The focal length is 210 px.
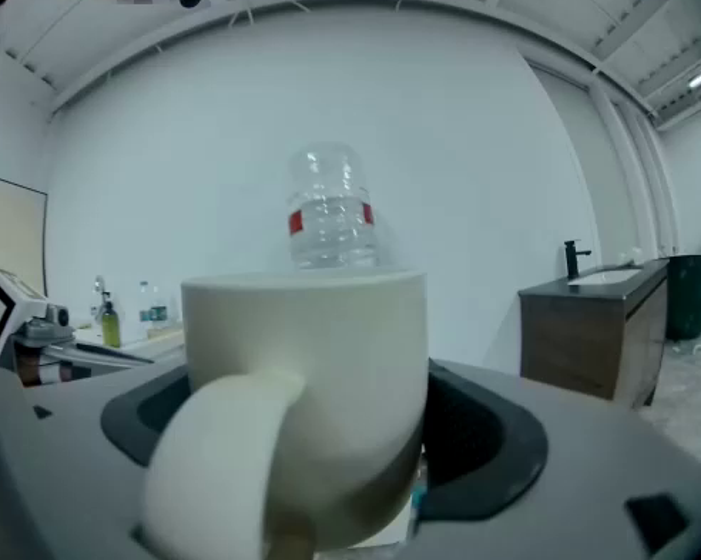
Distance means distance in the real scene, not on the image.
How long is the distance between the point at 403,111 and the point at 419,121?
8.8 centimetres

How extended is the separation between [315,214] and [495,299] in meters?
0.855

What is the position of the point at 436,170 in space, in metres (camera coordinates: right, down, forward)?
(0.391, -0.463, 0.858)

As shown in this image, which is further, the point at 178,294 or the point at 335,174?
the point at 178,294

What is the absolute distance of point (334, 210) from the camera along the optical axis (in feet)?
1.709

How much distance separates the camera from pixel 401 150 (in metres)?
0.839

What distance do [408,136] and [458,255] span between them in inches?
22.24

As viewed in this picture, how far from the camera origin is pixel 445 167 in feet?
2.832

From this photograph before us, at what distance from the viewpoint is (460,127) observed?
0.877m

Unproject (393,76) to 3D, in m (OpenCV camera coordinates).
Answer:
(0.278, -1.036, 0.842)

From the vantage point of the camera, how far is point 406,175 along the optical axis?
0.841 m

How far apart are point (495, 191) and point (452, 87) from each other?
62.4 centimetres

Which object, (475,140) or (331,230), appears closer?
(331,230)

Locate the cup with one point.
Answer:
(311,379)

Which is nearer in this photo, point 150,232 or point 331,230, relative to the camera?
point 331,230

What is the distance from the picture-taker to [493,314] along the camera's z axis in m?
0.898

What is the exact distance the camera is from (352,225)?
0.529m

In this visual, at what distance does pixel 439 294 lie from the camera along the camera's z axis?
85.9 cm
